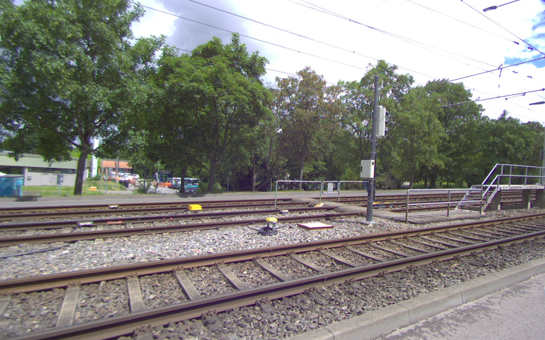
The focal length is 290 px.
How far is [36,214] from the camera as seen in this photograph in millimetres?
8015

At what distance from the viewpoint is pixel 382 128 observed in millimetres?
8600

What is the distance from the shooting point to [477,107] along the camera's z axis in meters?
42.0

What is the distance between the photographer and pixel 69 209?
9.49 metres

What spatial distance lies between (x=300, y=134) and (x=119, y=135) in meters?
13.2

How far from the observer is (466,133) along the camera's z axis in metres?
41.0

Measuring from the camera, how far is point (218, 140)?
20.9 m

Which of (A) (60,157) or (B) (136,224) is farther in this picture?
(A) (60,157)

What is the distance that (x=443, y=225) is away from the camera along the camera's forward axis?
8.05 metres

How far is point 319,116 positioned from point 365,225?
14.9m

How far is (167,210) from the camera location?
9617 millimetres

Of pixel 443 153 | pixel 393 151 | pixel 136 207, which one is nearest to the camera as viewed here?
pixel 136 207

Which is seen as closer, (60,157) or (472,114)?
(60,157)

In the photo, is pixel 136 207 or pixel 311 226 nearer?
pixel 311 226

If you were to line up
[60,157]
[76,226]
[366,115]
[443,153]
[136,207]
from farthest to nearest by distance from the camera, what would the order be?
[443,153] → [366,115] → [60,157] → [136,207] → [76,226]

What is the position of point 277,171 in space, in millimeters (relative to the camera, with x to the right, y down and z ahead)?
(845, 282, 44655)

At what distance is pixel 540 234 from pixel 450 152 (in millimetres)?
42622

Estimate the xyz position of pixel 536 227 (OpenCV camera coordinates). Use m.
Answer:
(8.03, 1.67, 8.68)

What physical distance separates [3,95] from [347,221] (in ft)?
44.9

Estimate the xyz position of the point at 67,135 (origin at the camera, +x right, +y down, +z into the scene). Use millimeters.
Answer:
(-10396, -1697, 14895)

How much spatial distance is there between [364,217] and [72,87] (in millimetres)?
12185

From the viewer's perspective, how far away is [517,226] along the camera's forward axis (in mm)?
8997

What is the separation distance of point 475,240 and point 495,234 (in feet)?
3.93
